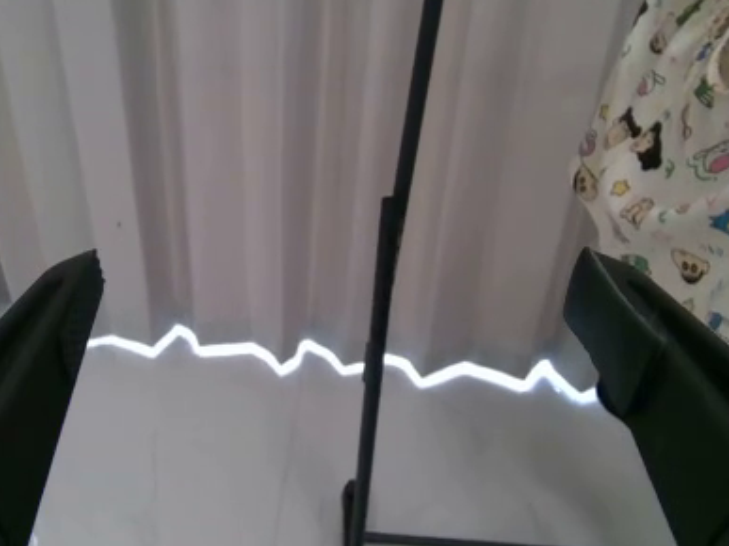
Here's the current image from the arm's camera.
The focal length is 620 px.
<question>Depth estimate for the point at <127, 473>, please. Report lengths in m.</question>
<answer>1.23 metres</answer>
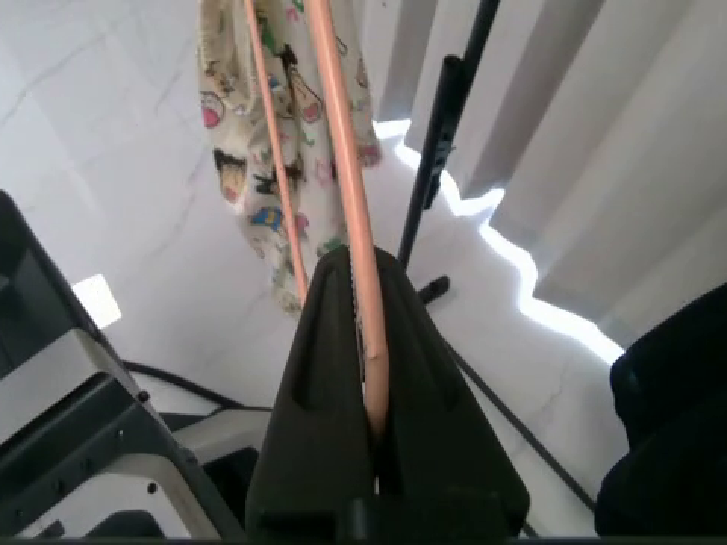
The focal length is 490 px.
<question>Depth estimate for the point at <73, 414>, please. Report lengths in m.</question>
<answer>0.37 metres</answer>
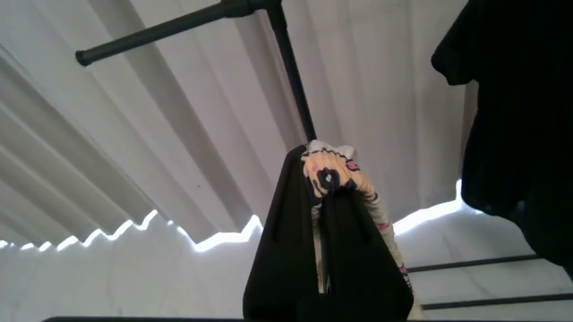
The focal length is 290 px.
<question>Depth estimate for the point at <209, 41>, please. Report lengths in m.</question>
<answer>0.83 metres</answer>
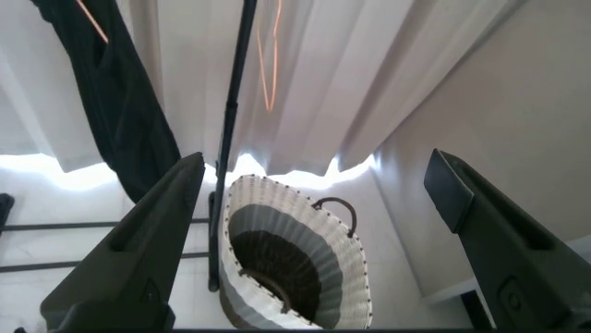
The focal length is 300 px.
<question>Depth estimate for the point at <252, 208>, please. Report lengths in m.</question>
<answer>1.01 metres</answer>
